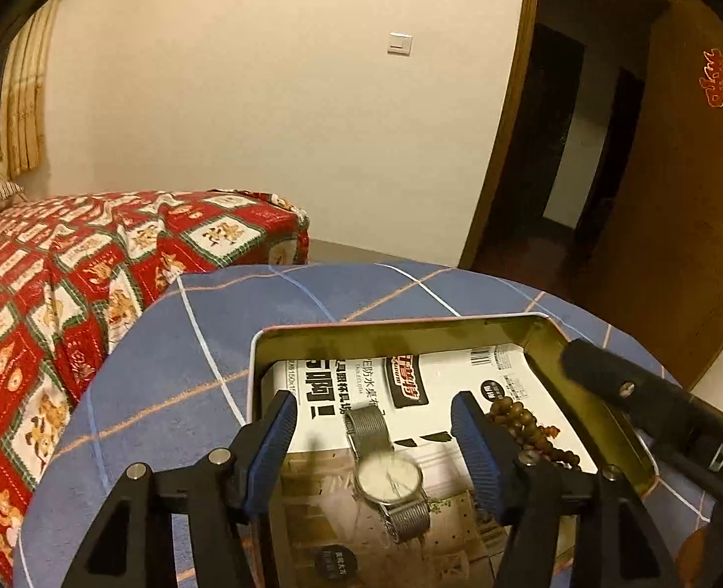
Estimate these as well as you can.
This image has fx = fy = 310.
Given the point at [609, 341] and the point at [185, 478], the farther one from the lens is the point at [609, 341].
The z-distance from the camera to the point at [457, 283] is 286 millimeters.
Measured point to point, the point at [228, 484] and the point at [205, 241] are 313 millimeters apart.
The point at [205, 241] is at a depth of 317 millimeters.
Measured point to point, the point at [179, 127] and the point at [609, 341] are 1762 millimeters apart.
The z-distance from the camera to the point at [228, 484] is 64 millimeters.
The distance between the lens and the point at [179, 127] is 1176 millimeters.
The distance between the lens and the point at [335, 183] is 1268 millimeters.
